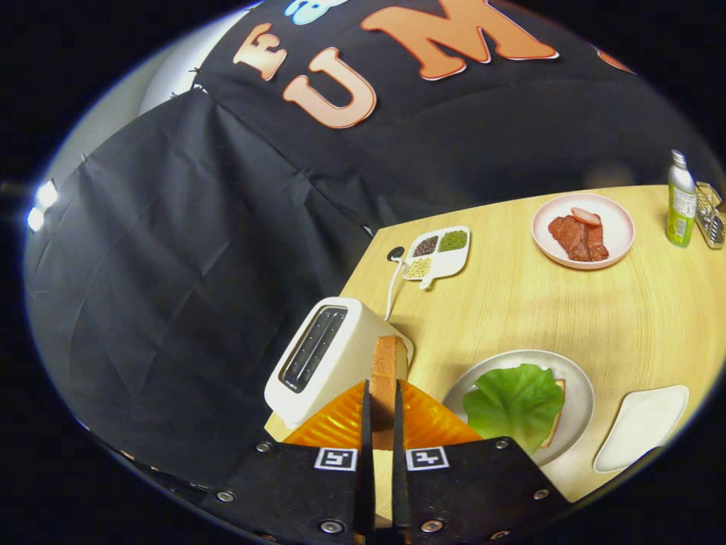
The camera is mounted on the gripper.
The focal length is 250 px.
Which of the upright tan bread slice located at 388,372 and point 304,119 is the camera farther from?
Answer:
Given the upright tan bread slice located at 388,372 and point 304,119, the farther one from the lens is point 304,119.
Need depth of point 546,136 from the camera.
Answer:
From the viewpoint of this photo, point 546,136 is 0.370m away.
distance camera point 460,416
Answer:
Point 460,416 is at a depth of 0.260m.
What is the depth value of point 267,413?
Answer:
The camera sees point 267,413 at a depth of 0.807m.
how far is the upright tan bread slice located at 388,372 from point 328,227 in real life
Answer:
The vector from point 328,227 to the upright tan bread slice located at 388,372 has a length of 0.956m.
